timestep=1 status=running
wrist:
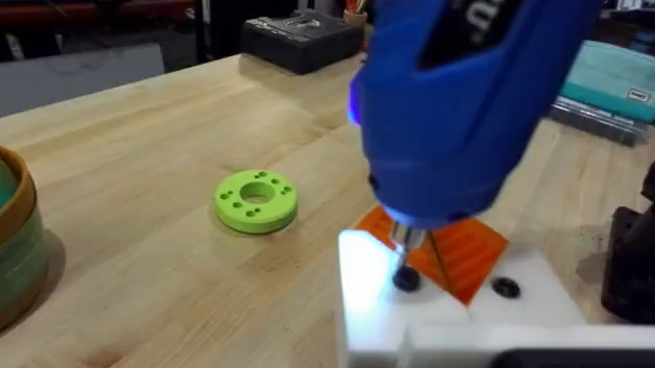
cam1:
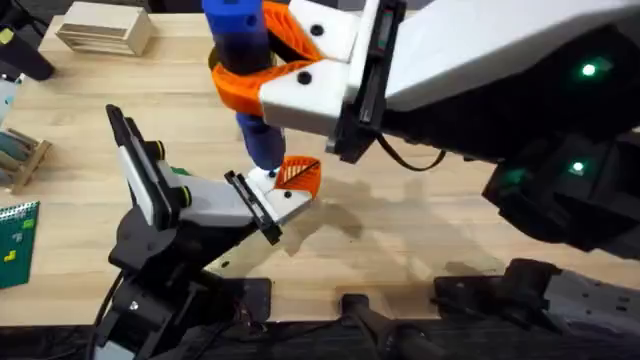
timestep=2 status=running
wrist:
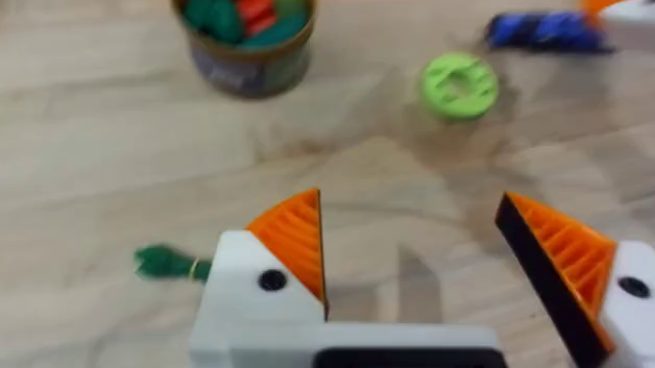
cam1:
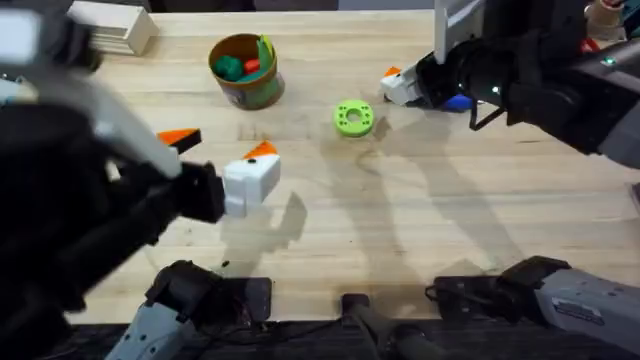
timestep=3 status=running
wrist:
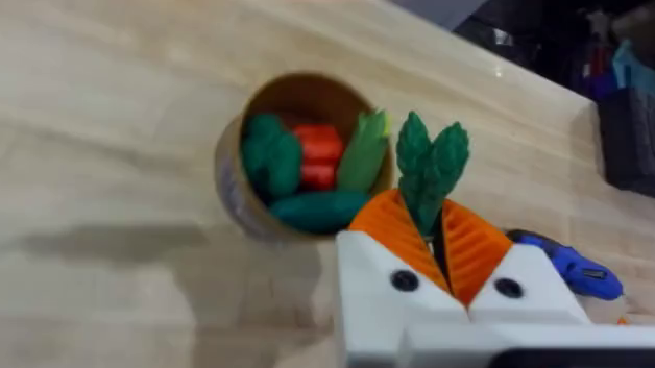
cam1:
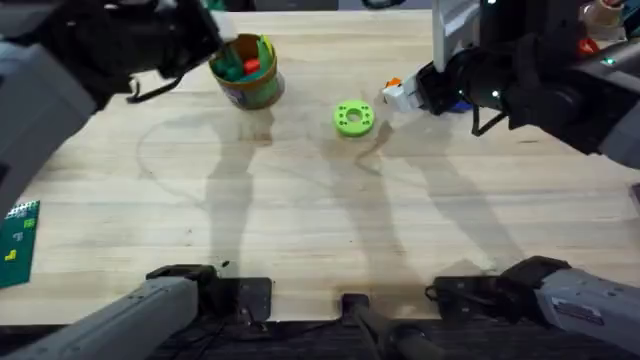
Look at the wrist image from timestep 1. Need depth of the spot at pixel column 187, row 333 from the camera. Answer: 29.4 cm
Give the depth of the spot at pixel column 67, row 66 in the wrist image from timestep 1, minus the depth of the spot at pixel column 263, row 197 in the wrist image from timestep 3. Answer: 100.1 cm
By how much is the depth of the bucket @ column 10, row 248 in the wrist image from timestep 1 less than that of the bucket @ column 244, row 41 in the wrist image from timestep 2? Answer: 12.4 cm
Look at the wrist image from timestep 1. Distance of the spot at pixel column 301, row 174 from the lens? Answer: 48.0 cm
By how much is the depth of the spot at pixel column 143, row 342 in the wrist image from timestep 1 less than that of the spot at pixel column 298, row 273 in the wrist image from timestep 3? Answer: 9.2 cm
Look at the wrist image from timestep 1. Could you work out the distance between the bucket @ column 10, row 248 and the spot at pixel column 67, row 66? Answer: 135.0 cm
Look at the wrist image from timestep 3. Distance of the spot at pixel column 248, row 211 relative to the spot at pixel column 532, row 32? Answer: 233.5 cm
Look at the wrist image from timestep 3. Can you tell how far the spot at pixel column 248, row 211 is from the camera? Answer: 29.5 cm
